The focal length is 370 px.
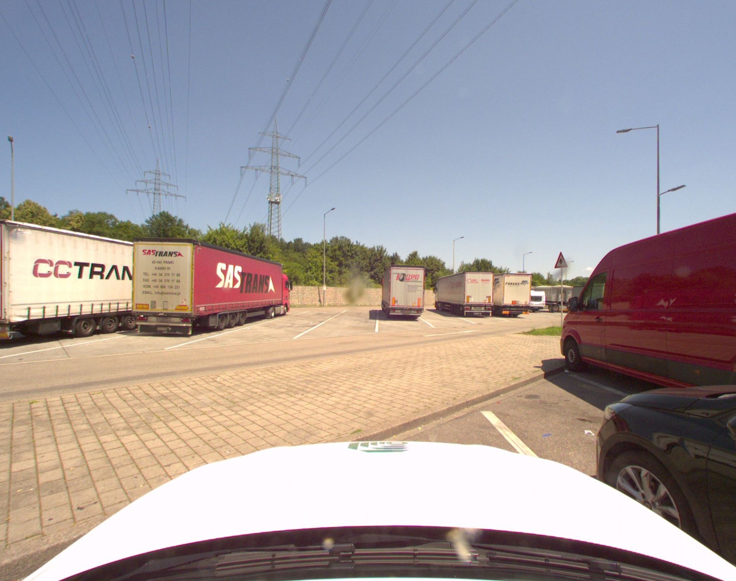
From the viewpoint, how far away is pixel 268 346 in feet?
42.0

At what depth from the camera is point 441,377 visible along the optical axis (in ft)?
22.3

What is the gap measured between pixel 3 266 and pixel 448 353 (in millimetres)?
13785

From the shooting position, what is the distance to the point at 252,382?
635 centimetres

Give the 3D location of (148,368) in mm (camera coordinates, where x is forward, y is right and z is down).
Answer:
(8420, -4994, 1775)

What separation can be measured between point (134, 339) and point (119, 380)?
8.74 m

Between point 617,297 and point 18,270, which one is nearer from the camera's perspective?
point 617,297

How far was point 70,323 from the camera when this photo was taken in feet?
46.6

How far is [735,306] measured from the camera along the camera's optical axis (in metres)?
4.04

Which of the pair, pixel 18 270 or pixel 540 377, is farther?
pixel 18 270

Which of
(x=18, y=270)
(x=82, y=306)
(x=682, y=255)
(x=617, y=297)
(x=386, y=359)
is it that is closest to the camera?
(x=682, y=255)

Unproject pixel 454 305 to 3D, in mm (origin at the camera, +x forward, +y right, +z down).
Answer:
(36417, 8593, 1502)

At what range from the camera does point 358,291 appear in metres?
53.7

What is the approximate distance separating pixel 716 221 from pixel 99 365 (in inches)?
473

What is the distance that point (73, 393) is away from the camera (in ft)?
18.3

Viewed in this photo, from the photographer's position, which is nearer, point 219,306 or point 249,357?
point 249,357

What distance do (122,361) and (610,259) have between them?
1163cm

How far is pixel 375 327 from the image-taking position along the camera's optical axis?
2164cm

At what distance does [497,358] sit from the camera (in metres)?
8.94

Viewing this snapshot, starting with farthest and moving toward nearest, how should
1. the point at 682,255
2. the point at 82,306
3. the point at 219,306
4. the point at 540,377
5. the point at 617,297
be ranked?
the point at 219,306 > the point at 82,306 > the point at 540,377 > the point at 617,297 > the point at 682,255

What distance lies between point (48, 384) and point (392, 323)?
19435mm

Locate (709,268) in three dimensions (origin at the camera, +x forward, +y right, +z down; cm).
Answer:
(444, 416, -26)

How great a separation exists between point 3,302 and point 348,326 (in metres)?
14.4
